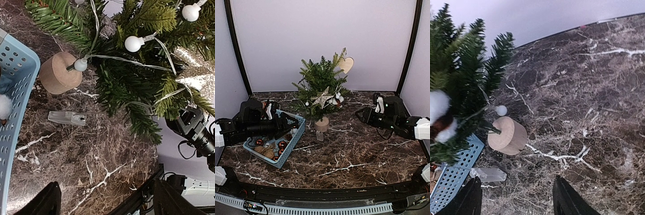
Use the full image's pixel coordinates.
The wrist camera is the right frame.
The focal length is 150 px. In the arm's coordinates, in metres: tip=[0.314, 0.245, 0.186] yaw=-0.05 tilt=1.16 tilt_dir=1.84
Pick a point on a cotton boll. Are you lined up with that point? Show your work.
Cotton boll: pixel (432, 112)
Where the gripper would land if lowered straight down: (581, 190)
Error right in the picture ≈ -0.063 m
Error up in the picture ≈ 0.059 m
Picture right, in the arm's axes = (cos(yaw), sin(yaw)) = (cos(-0.05), sin(-0.05)) = (0.999, -0.050)
Picture up, in the arm's axes = (-sin(yaw), cos(yaw)) = (0.050, 0.999)
Move = error right * picture right + error up * picture up = -0.063 * (0.999, -0.050) + 0.059 * (0.050, 0.999) = (-0.060, 0.062) m
New position = tip + move = (0.314, 0.245) + (-0.060, 0.062) = (0.254, 0.307) m
Length of the move = sqrt((-0.060)^2 + 0.062^2) = 0.086 m
Lined up (within 0.02 m)? 0.086 >= 0.02, so no
